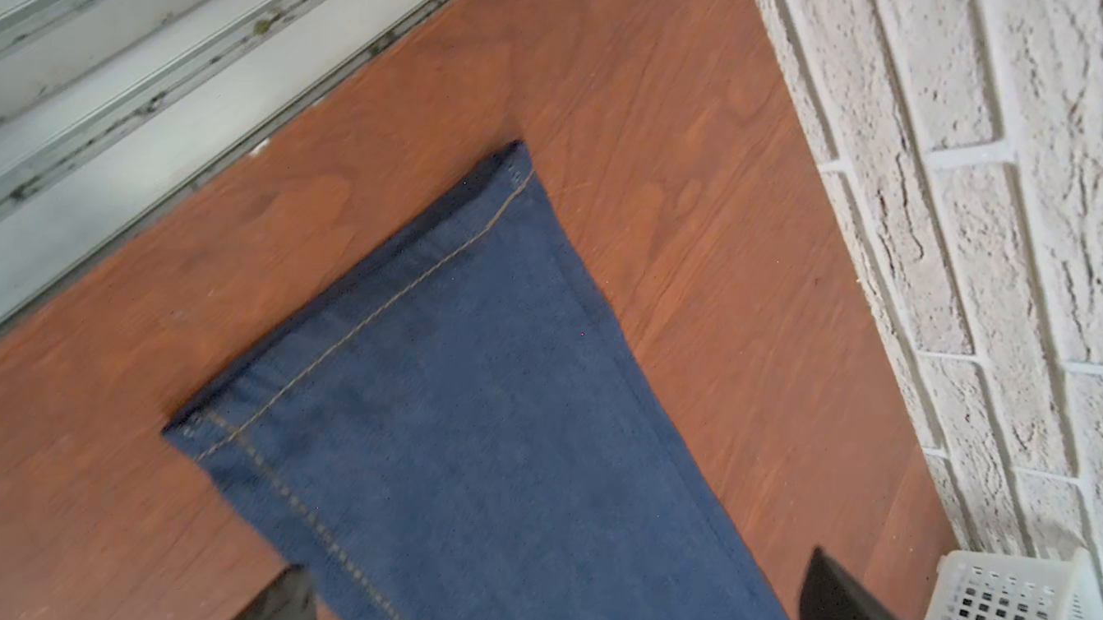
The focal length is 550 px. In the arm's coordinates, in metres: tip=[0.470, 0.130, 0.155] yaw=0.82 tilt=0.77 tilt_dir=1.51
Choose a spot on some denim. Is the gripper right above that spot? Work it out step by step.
Denim: pixel (440, 440)
Where the gripper would land: (333, 419)
Offset right in the image: about 0.042 m
Offset up in the image: about -0.016 m
Image right, in the arm's axes = (cos(yaw), sin(yaw)) = (cos(0.82), sin(0.82)) = (0.682, 0.731)
Image up, in the arm's axes = (-sin(yaw), cos(yaw)) = (-0.731, 0.682)
Move = offset right * image right + offset up * image up = 0.042 * (0.682, 0.731) + (-0.016) * (-0.731, 0.682) = (0.040, 0.020) m
Target = tip + move = (0.470, 0.130) + (0.040, 0.020) = (0.510, 0.150) m
Length of the move = sqrt(0.040^2 + 0.020^2) = 0.045 m
Lined up (within 0.02 m)? 0.045 >= 0.02, so no
